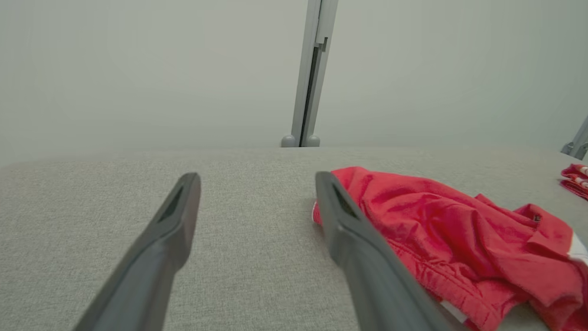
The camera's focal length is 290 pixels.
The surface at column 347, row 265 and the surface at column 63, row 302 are 24.4cm apart.
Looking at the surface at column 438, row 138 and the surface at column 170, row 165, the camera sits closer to the surface at column 170, row 165.
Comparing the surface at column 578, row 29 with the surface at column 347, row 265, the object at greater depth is the surface at column 578, row 29.
